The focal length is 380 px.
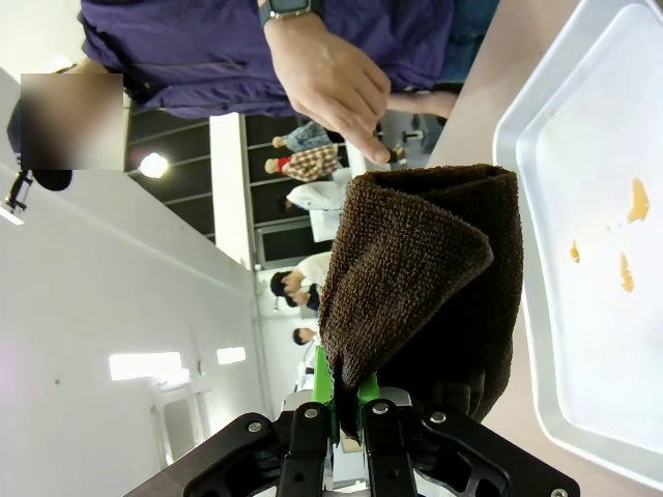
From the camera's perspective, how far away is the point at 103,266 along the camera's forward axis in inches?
93.11

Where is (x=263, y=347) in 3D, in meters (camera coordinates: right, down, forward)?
(-1.063, 1.451, 5.792)

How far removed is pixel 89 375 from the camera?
6.380 feet

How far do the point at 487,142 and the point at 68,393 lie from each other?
2.32m

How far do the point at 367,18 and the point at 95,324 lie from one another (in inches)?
96.70

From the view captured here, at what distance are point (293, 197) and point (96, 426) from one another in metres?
3.99

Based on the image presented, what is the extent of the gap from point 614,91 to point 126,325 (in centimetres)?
295.8

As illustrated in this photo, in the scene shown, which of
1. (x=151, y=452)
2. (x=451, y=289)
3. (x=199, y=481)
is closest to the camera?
(x=199, y=481)

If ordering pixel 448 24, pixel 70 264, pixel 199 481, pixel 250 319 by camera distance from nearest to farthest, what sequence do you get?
1. pixel 199 481
2. pixel 448 24
3. pixel 70 264
4. pixel 250 319

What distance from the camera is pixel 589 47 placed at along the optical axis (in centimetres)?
21.9

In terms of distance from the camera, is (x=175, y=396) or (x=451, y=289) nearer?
(x=451, y=289)

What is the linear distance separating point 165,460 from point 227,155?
16.473 feet

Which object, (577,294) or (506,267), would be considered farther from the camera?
(577,294)

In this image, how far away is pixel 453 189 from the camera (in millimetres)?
119

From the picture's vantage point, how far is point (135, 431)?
223.0cm

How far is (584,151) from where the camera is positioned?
0.27m

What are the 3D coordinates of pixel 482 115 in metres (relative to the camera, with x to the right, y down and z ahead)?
(0.208, -0.193, 0.469)

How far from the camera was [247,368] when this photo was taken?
16.428 feet

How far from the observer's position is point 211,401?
362.9cm

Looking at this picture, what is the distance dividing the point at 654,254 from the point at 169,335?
345.5 centimetres

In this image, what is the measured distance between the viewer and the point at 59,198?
196.3 cm

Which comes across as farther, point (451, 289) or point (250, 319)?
point (250, 319)

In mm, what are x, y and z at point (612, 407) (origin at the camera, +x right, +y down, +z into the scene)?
(257, 139, 256)
